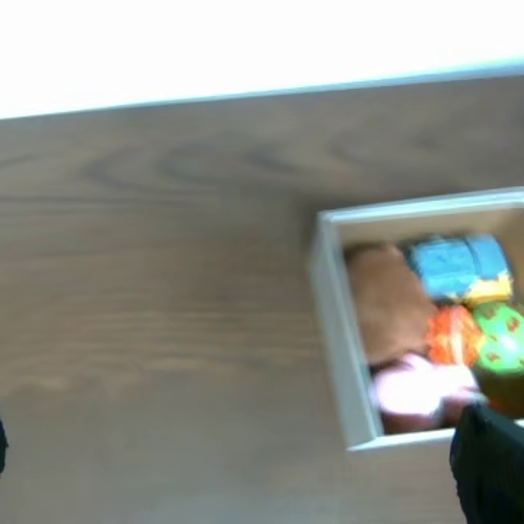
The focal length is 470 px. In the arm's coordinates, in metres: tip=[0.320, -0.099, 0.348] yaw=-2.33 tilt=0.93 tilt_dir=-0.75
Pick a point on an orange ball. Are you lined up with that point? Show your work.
Orange ball: pixel (454, 334)
Going straight down, the gripper lands at: (223, 486)
Gap right in the picture ≈ 0.190 m
Gap up in the picture ≈ 0.112 m
Picture right, in the arm's axes = (cos(yaw), sin(yaw)) = (cos(-2.33), sin(-2.33)) = (-0.688, -0.725)
Picture up, in the arm's axes = (-sin(yaw), cos(yaw)) = (0.725, -0.688)
Move = gap right × picture right + gap up × picture up = 0.190 × (-0.688, -0.725) + 0.112 × (0.725, -0.688) = (-0.050, -0.215) m
Target = tip + move = (0.320, -0.099) + (-0.050, -0.215) = (0.270, -0.314) m
Distance to move = √((-0.050)² + (-0.215)²) = 0.221 m
Lined up (within 0.02 m)? 0.221 ≥ 0.02, so no
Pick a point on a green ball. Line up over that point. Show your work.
Green ball: pixel (513, 351)
Going straight down, the gripper lands at: (223, 486)
Gap right in the picture ≈ 0.245 m
Gap up in the picture ≈ 0.103 m
Picture right, in the arm's axes = (cos(yaw), sin(yaw)) = (cos(-2.33), sin(-2.33)) = (-0.688, -0.725)
Picture up, in the arm's axes = (-sin(yaw), cos(yaw)) = (0.725, -0.688)
Move = gap right × picture right + gap up × picture up = 0.245 × (-0.688, -0.725) + 0.103 × (0.725, -0.688) = (-0.094, -0.248) m
Target = tip + move = (0.320, -0.099) + (-0.094, -0.248) = (0.226, -0.347) m
Distance to move = √((-0.094)² + (-0.248)²) = 0.265 m
Lined up before moving (within 0.02 m)? 0.265 ≥ 0.02, so no
